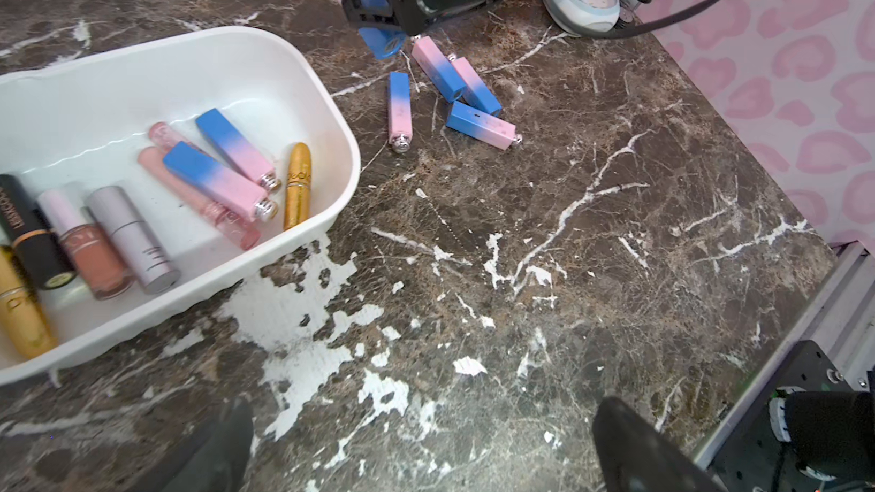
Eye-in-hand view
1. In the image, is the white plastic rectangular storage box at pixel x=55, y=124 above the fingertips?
yes
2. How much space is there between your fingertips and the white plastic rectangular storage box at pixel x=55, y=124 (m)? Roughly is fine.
0.31
